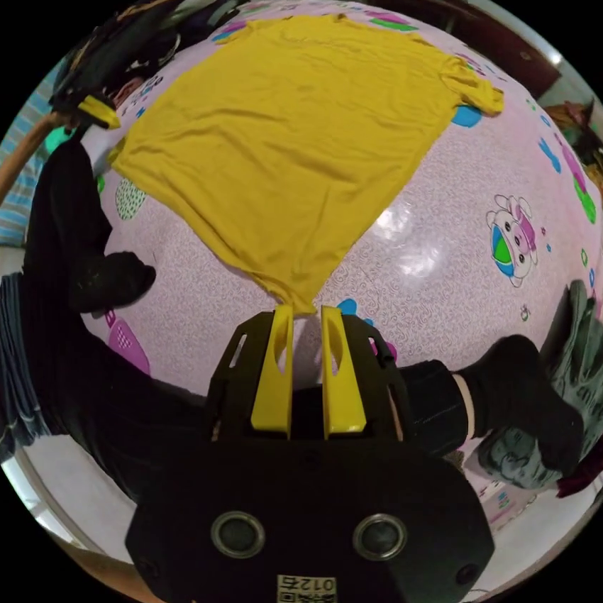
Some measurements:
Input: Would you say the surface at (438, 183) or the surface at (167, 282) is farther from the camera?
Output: surface at (167, 282)
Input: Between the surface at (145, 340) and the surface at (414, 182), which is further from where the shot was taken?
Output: surface at (145, 340)
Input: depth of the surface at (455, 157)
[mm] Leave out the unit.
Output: 186
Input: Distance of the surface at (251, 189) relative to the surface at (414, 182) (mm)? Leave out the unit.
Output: 208
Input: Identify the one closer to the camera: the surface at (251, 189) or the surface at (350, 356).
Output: surface at (350, 356)
